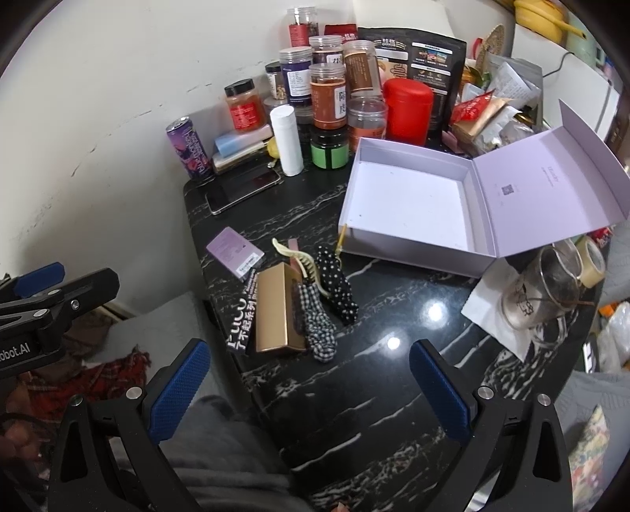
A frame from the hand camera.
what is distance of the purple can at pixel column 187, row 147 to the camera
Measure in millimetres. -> 391 mm.
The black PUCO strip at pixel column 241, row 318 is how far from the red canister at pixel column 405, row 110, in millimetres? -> 444 mm.
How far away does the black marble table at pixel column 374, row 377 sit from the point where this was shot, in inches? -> 10.1 in.
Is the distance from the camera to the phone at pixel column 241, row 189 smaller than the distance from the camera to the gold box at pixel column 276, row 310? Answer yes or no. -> No.
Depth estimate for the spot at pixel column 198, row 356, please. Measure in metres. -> 0.094 m.
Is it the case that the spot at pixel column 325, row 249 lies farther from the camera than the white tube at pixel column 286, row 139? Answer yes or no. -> No.
